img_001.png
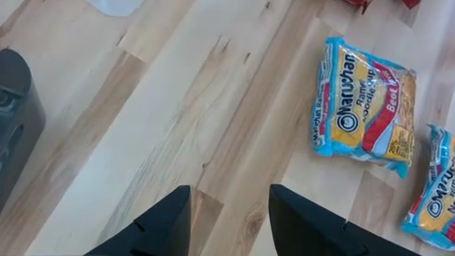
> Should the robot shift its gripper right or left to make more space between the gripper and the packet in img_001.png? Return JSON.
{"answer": "left"}
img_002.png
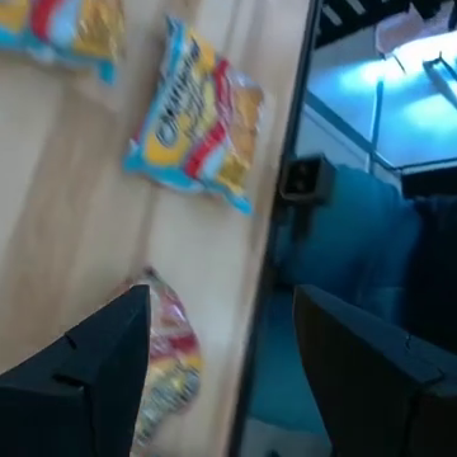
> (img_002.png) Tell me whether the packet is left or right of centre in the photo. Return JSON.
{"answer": "left"}
